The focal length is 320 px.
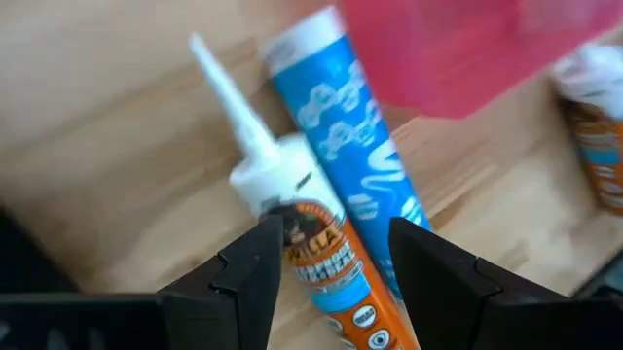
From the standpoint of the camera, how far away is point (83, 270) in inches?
7.03

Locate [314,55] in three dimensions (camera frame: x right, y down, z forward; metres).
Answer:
(0.001, -0.065, 0.168)

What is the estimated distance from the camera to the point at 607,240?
461 millimetres

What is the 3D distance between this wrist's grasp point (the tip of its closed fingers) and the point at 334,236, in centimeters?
7.8

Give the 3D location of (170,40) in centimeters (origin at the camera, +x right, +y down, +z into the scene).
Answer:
(-8.1, -7.8, 17.7)

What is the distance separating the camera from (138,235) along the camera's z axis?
188mm

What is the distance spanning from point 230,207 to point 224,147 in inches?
1.58

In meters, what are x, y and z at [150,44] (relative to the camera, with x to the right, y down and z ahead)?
(-0.090, -0.074, 0.173)

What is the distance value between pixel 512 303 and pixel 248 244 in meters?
0.06

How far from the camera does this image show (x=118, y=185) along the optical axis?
0.586ft

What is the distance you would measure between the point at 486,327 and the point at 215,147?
0.17 metres

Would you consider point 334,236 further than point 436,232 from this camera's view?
No

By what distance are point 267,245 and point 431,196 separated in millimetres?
240

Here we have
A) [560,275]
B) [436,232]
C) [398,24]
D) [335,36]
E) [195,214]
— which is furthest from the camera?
[560,275]

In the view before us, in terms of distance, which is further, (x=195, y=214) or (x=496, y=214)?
(x=496, y=214)

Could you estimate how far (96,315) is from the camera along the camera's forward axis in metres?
0.03

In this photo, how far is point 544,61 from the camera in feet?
0.82

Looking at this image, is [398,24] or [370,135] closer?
[370,135]

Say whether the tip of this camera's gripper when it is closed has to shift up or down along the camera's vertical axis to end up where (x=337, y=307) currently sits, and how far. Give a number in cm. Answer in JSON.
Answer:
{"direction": "down", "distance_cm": 6.5}

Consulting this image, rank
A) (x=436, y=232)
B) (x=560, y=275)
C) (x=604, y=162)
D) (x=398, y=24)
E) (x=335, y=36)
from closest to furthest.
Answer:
(x=335, y=36) < (x=398, y=24) < (x=436, y=232) < (x=604, y=162) < (x=560, y=275)

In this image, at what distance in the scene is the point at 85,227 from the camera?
0.17 metres

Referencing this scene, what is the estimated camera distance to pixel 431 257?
76mm

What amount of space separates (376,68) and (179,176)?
0.521 feet

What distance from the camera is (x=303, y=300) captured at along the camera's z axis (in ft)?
0.81

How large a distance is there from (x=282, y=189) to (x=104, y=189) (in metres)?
0.10

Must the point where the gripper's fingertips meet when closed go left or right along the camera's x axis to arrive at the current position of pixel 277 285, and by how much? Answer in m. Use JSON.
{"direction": "left", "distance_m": 0.021}

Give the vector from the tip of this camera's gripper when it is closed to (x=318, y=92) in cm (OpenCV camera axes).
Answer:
(-0.7, -6.6, 6.6)
